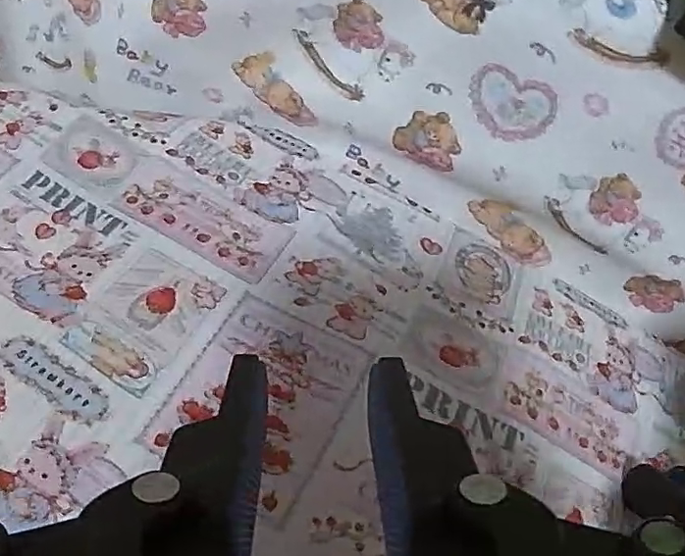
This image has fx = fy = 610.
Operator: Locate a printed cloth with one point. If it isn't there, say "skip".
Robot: (79, 271)
